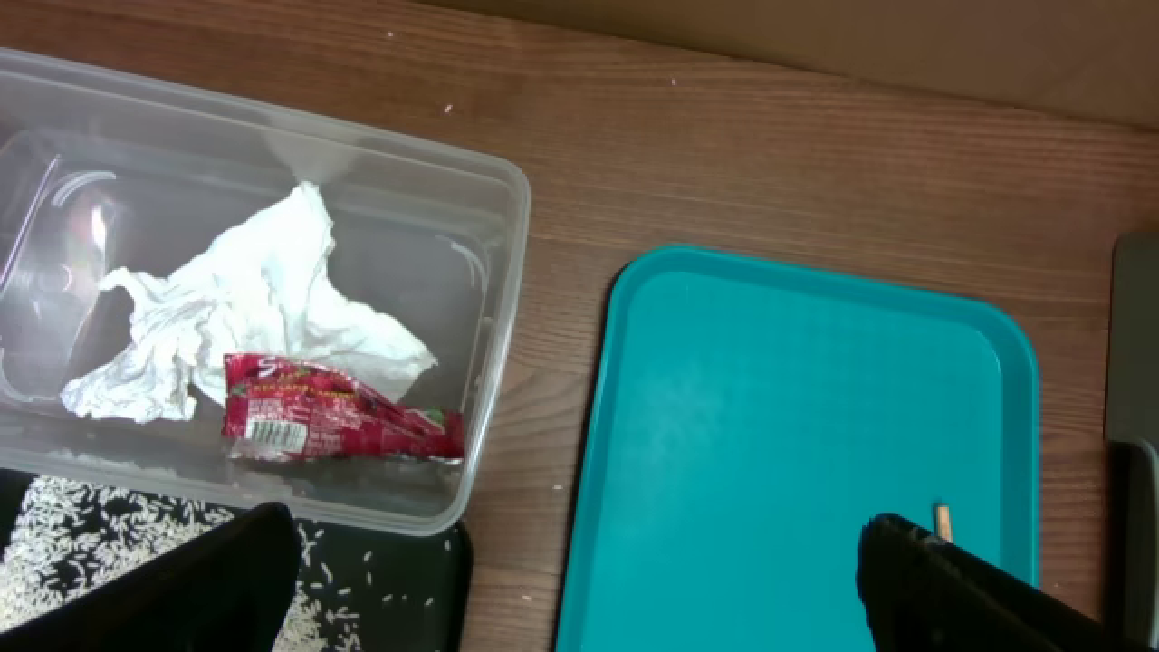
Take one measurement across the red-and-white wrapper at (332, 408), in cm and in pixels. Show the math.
Real size ~ 12.5 cm
Edge pixels: (226, 406), (455, 412)
Size in pixels = sqrt((455 - 226)**2 + (412 - 406)**2) = 229 px
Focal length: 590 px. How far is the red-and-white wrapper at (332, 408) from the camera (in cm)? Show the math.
Depth = focal length * real size / size in pixels = 590 * 12.5 / 229 = 32.2 cm
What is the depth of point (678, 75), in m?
0.431
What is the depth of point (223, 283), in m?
0.338
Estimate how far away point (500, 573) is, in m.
0.355
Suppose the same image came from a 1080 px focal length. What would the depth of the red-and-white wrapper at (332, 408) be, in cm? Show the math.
Depth = focal length * real size / size in pixels = 1080 * 12.5 / 229 = 59.0 cm
